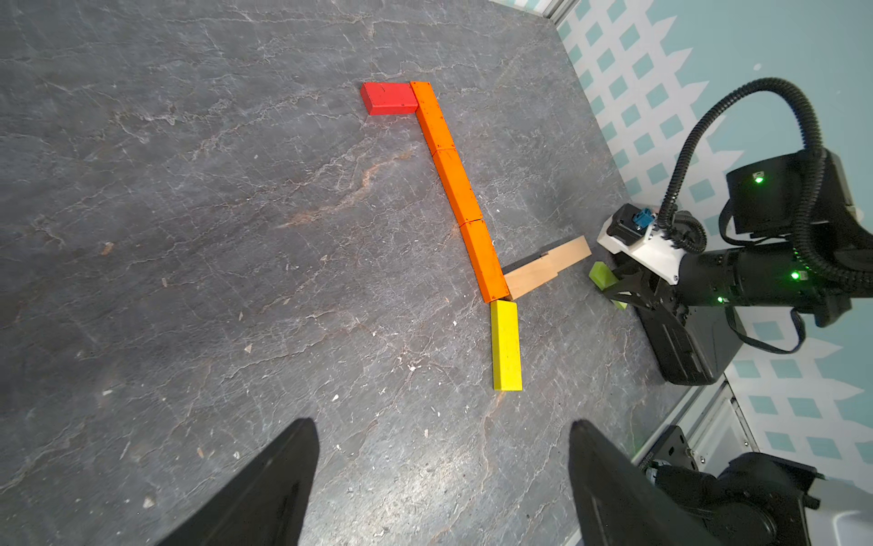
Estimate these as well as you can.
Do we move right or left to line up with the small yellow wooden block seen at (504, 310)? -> right
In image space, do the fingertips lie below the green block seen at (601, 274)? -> yes
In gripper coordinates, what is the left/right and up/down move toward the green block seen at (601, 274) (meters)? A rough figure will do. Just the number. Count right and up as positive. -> (+0.23, -0.12)
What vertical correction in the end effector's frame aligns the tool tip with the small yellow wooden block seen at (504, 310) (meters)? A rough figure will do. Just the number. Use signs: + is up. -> -0.11
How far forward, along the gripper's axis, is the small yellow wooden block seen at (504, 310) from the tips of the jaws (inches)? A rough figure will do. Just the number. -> 9
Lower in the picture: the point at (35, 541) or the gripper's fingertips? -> the point at (35, 541)
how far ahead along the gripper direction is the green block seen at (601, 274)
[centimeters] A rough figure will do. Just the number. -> 32
